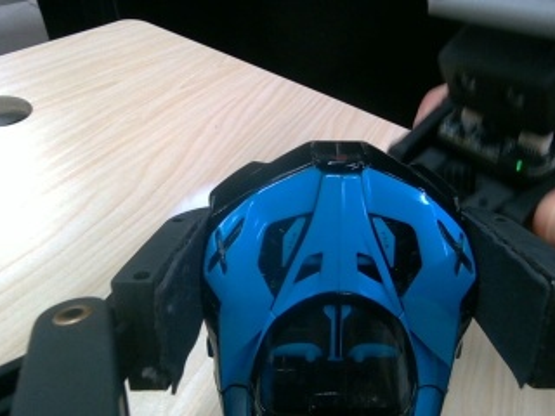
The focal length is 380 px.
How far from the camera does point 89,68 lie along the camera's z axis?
41.3 centimetres

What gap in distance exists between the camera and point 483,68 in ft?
0.439

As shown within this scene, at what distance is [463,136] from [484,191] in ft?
0.090

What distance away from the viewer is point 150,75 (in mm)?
424

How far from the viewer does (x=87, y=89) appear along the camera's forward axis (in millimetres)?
385

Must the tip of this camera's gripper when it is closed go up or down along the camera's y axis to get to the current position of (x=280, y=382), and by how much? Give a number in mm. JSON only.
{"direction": "down", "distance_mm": 28}

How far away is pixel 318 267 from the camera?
76 millimetres

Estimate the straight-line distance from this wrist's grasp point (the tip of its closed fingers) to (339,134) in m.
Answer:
0.304

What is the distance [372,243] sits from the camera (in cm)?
7.5

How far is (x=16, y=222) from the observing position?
10.35 inches

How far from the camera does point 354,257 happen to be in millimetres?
75

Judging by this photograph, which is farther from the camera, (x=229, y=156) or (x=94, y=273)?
(x=229, y=156)

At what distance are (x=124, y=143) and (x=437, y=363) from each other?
1.056 feet

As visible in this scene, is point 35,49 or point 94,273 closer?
point 94,273

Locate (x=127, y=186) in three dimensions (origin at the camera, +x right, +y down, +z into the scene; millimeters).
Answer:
(-117, -17, 302)

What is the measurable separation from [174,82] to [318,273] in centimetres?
39.5

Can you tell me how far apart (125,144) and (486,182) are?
0.292m

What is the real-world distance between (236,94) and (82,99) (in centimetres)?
15.4

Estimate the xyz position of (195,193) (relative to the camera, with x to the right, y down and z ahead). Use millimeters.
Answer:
(-66, -12, 308)

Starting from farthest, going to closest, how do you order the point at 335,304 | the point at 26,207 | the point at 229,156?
the point at 229,156, the point at 26,207, the point at 335,304

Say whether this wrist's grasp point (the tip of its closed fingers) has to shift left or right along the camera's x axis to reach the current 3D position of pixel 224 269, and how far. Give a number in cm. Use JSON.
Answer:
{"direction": "left", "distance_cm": 2.7}

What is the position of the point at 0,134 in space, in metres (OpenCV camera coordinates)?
(-0.227, -0.061, 0.321)

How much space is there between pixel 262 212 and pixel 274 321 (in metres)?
0.023

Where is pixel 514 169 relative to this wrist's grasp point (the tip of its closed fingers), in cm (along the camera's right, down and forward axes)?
(7.2, -2.2, 2.2)

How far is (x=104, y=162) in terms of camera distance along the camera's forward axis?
0.317 metres

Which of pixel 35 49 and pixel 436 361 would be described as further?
pixel 35 49

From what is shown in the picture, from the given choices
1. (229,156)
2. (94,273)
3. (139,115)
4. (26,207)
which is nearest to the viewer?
(94,273)
